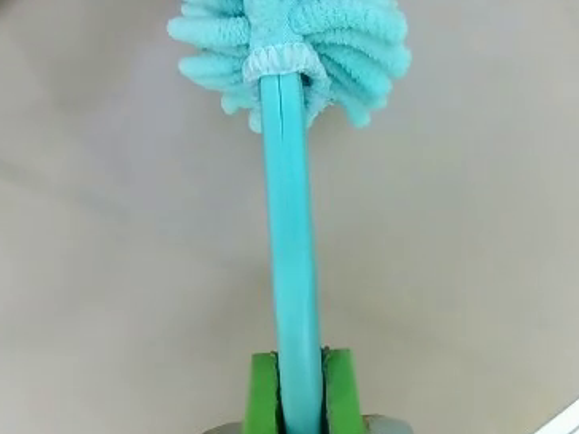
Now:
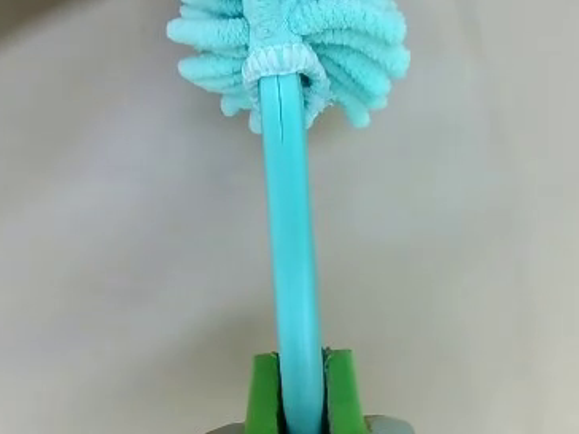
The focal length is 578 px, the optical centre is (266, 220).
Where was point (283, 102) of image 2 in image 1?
moved
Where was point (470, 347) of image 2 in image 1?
[546, 62]
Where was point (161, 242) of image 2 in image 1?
hidden
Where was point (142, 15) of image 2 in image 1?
out of view
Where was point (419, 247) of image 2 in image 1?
out of view
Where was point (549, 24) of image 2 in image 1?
out of view
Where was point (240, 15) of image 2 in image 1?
moved
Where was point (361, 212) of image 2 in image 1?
out of view
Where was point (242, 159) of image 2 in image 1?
out of view
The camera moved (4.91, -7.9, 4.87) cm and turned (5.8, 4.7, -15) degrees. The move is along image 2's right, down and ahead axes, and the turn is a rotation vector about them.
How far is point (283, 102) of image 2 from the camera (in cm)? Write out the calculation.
Match in image 1: it moved, so can't triangulate
Estimated depth ≈ 11.8 cm
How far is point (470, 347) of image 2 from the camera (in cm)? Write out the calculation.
Match in image 1: (546, 62)
Lens distortion: too large to triangulate
Estimated depth ≈ 26.0 cm
